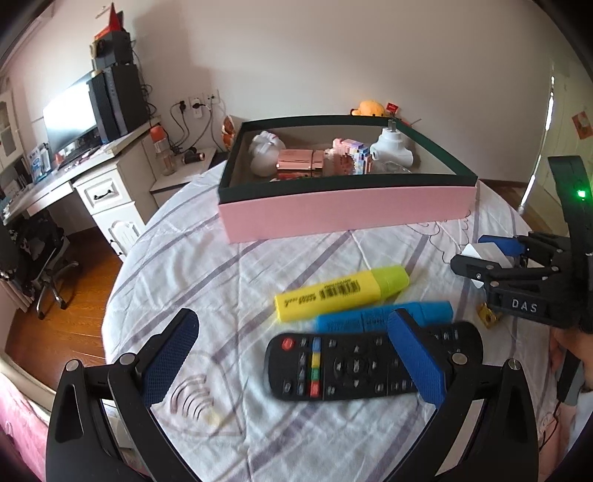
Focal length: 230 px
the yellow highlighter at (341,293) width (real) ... 0.9in
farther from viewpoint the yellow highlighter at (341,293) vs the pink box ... the pink box
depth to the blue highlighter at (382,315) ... 5.5in
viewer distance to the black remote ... 4.5in
